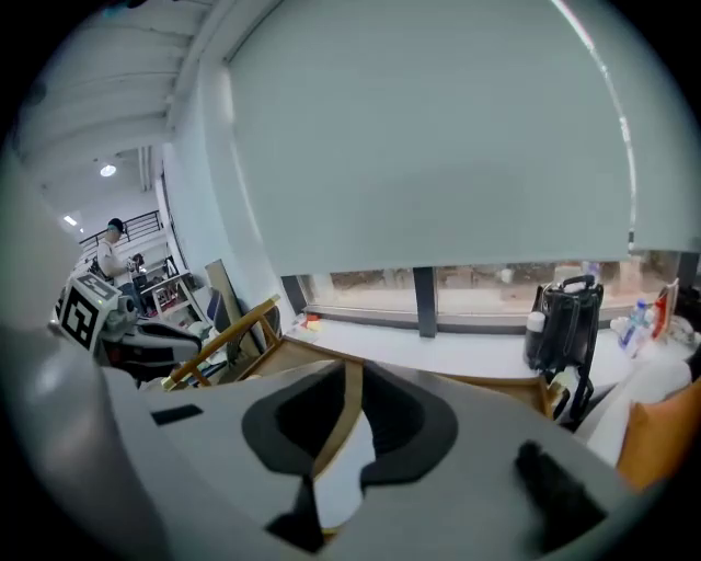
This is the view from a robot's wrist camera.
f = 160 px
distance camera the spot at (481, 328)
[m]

0.620m

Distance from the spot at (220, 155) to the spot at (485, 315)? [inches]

67.7in

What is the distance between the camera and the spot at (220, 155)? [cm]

70.4cm

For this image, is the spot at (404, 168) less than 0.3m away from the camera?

no

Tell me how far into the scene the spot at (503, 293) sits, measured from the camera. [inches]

26.4in

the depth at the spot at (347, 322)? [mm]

1009mm

